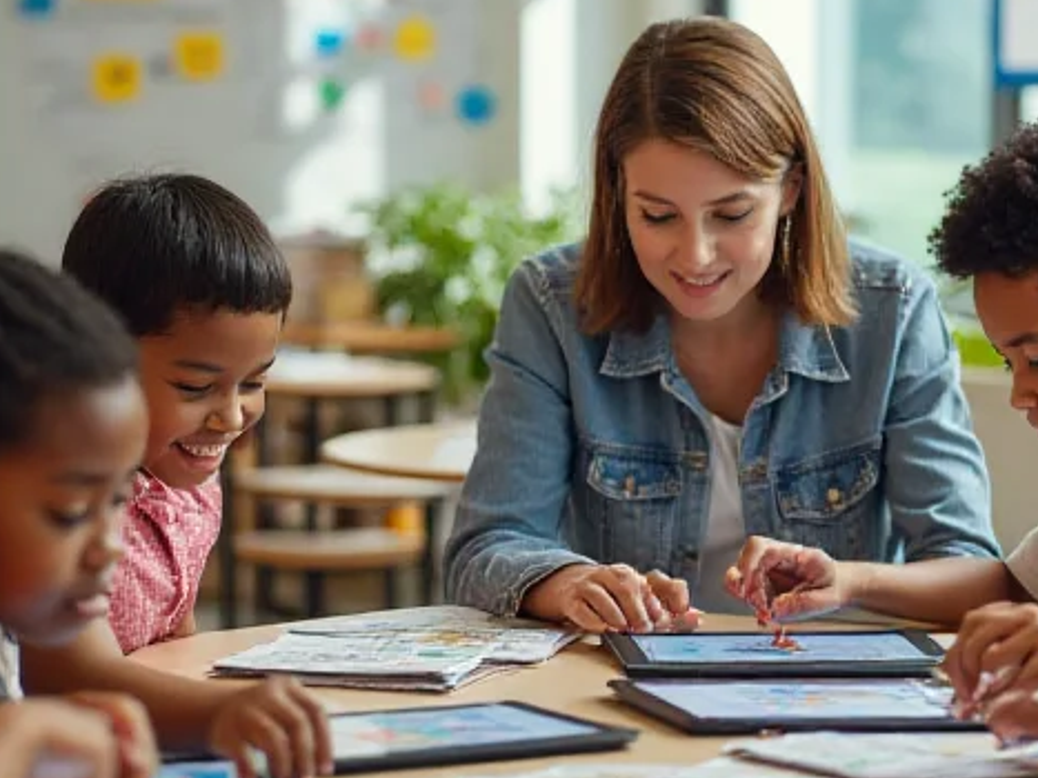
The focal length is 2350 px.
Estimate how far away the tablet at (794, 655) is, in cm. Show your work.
Endpoints: (610, 653), (942, 653)
Actual span ≈ 30.0 cm
Apparent span = 942 - 610 = 332 px
Depth = focal length × actual span / apparent span = 2350 × 30.0 / 332 = 212.3 cm
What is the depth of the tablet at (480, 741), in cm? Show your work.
Endpoints: (332, 756), (635, 731)
Actual span ≈ 23.1 cm
Apparent span = √((635 - 332)² + (756 - 731)²) = 304 px
Depth = focal length × actual span / apparent span = 2350 × 23.1 / 304 = 178.6 cm
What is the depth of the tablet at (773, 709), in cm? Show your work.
Endpoints: (615, 697), (951, 697)
Actual span ≈ 27.4 cm
Apparent span = 951 - 615 = 336 px
Depth = focal length × actual span / apparent span = 2350 × 27.4 / 336 = 191.6 cm
